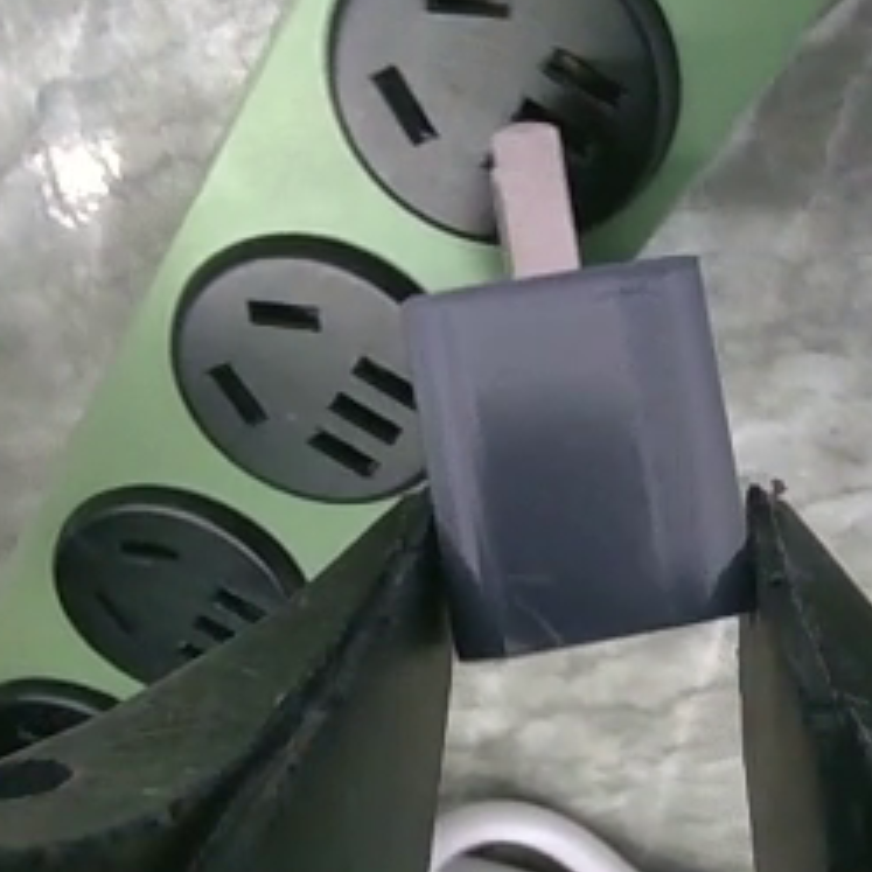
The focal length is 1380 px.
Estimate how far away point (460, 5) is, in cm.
13.6
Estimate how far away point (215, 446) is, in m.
0.168
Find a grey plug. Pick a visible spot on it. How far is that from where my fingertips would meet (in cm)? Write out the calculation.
Where the fingertips would meet: pixel (596, 527), depth ≈ 14.9 cm
Grey plug: pixel (572, 443), depth ≈ 13.0 cm
Ahead = object depth - fingertip depth = 13.0 - 14.9 = -1.9 cm
Right of the fingertips ≈ -0.2 cm
Down from the fingertips ≈ -1.0 cm
Total distance = √(ahead² + right² + down²) = √((-1.9)² + (-0.2)² + (-1.0)²) = 2.2 cm
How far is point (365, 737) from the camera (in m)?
0.102
